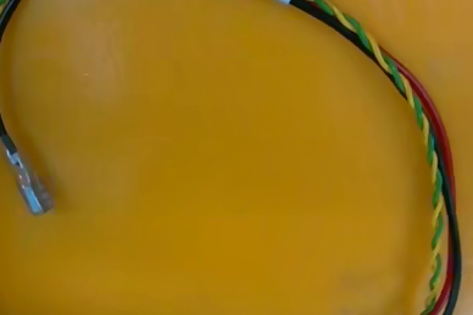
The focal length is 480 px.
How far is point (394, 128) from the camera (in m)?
0.109
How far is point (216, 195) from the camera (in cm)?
12.1
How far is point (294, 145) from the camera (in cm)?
11.3
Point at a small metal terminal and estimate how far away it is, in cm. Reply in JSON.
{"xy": [29, 186], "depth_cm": 11.9}
